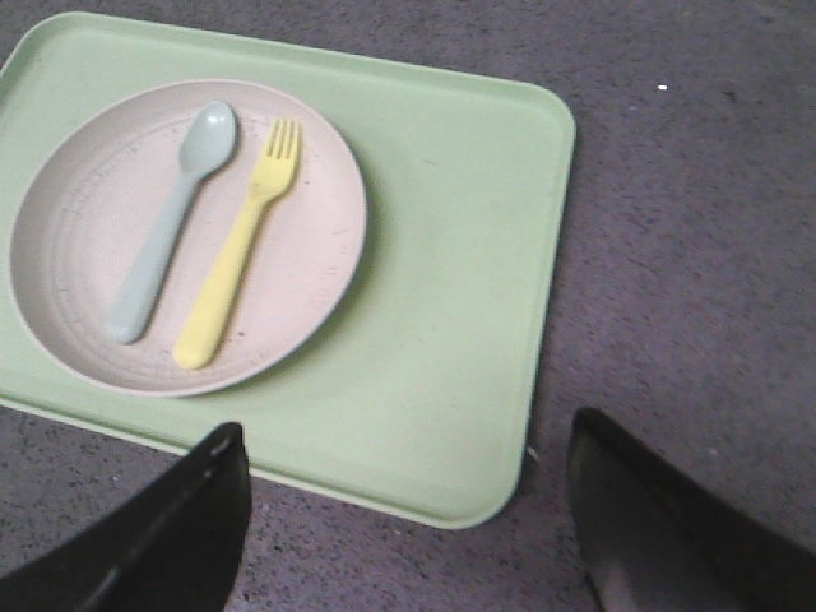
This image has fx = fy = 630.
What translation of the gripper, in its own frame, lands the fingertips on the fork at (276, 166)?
left: 8.3 cm; up: 0.8 cm; forward: 28.5 cm

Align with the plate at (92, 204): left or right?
left

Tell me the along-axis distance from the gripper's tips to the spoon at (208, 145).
29.4 cm

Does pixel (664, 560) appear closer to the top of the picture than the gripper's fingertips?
no

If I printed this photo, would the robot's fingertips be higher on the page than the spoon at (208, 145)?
no

